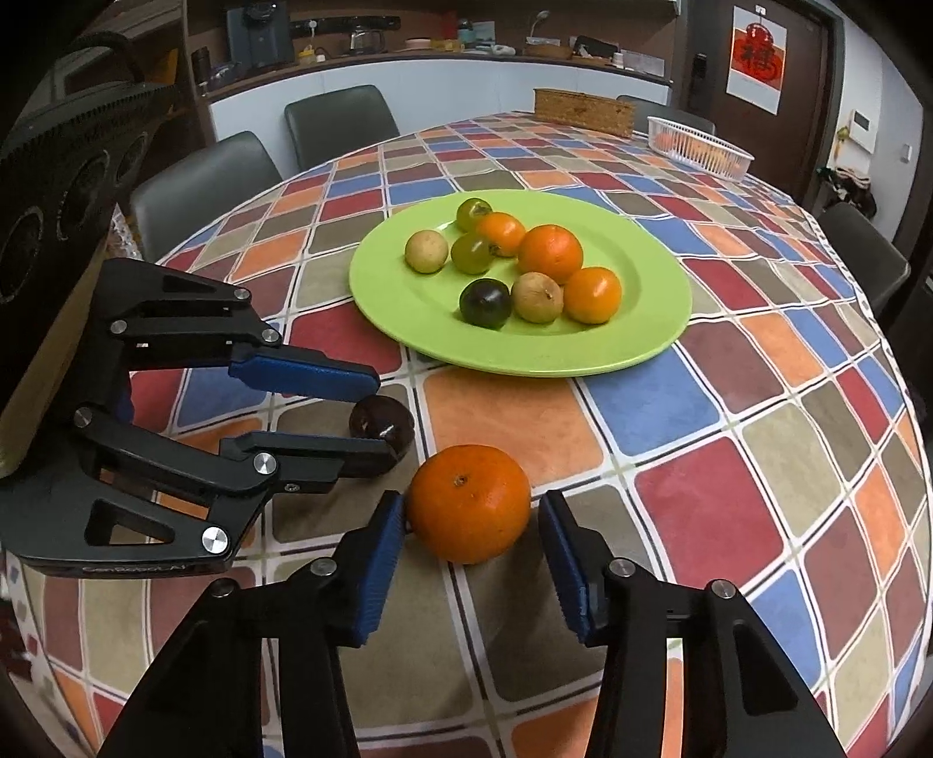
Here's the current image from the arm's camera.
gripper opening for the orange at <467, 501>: 0.038 m
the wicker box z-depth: 0.631 m
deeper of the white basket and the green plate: the white basket
